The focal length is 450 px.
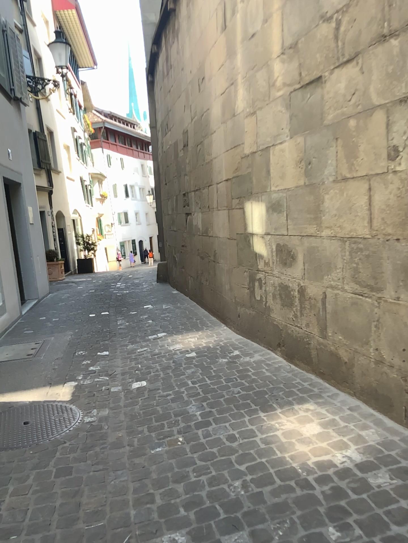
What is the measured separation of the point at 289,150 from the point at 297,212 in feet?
1.50

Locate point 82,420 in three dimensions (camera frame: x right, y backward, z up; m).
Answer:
(-0.81, -3.00, -1.00)

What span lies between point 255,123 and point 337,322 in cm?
185

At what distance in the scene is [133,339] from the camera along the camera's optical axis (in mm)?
4879

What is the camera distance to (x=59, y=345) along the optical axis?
15.9ft

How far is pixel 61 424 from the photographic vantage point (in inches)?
117

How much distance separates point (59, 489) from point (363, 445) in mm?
1542

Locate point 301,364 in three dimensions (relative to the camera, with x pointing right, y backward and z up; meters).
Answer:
(0.73, -3.43, -0.72)

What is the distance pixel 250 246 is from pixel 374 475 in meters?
2.39

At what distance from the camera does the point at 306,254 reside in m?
3.26

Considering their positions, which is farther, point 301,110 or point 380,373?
point 301,110

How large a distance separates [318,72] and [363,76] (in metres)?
0.46

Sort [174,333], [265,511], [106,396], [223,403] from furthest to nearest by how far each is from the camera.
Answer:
[174,333] → [106,396] → [223,403] → [265,511]

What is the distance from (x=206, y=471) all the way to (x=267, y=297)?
6.18 feet

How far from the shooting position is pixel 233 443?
2.48m

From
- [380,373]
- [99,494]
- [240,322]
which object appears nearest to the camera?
[99,494]

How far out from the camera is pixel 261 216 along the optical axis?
3.85 metres

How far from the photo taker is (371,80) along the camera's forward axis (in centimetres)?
243

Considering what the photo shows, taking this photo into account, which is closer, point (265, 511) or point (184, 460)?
point (265, 511)

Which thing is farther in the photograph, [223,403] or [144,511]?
[223,403]

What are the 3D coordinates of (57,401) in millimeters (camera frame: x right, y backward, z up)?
(-1093, -3359, -973)

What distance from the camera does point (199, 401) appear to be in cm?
309

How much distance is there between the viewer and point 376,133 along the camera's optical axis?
244cm
